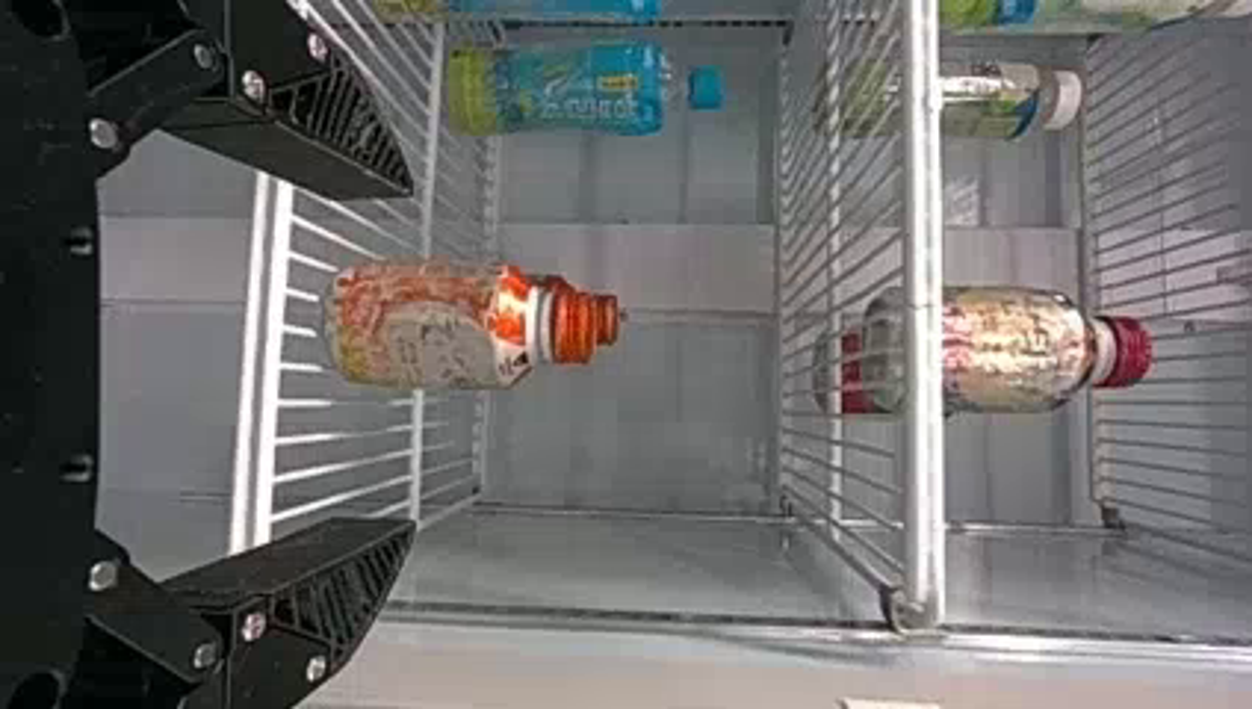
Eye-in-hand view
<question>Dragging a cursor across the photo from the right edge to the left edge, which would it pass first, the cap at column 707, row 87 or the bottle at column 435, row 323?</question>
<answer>the cap</answer>
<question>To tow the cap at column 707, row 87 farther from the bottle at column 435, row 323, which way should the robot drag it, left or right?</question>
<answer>right</answer>
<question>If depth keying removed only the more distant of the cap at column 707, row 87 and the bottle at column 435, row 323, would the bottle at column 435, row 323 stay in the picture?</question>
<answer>yes</answer>
